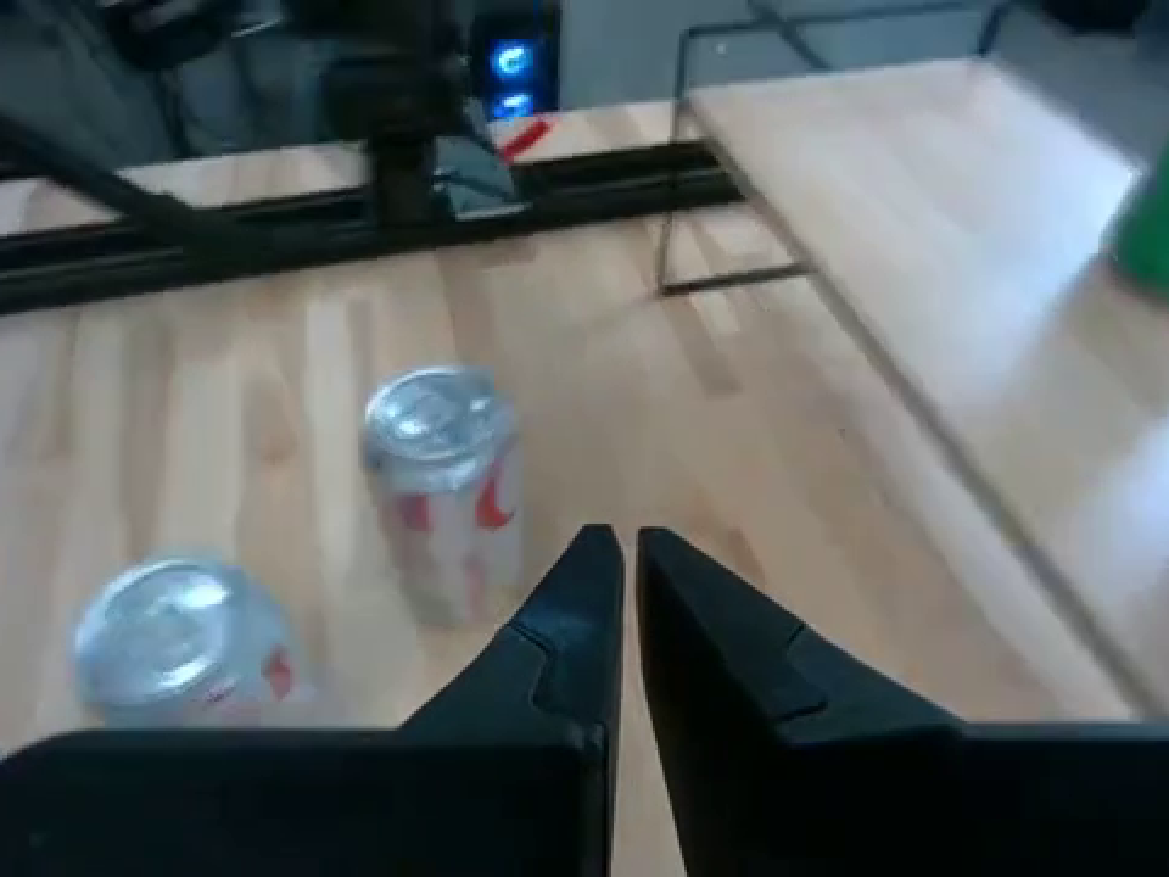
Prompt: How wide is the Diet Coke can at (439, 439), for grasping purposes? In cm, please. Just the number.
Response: 5.7

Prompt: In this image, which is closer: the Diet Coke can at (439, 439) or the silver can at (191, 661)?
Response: silver can

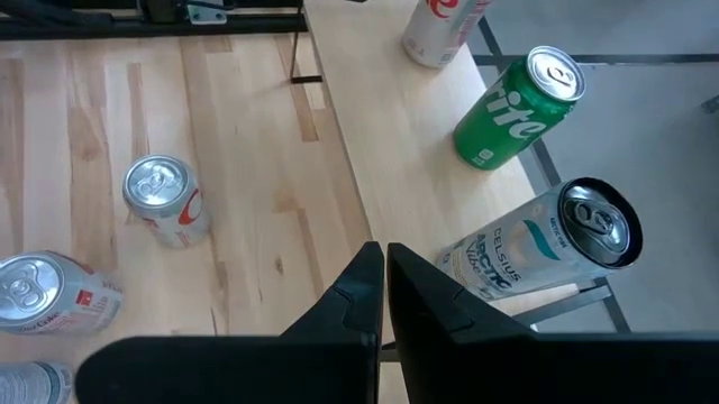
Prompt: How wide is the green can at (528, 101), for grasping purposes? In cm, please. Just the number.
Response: 5.9

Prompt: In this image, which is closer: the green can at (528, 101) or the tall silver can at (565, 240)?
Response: tall silver can

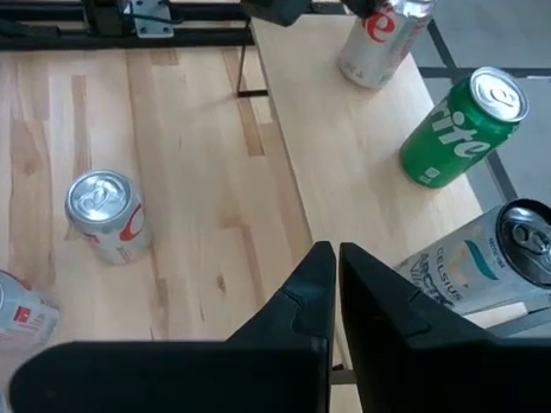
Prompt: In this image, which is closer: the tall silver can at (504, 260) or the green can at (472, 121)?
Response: tall silver can

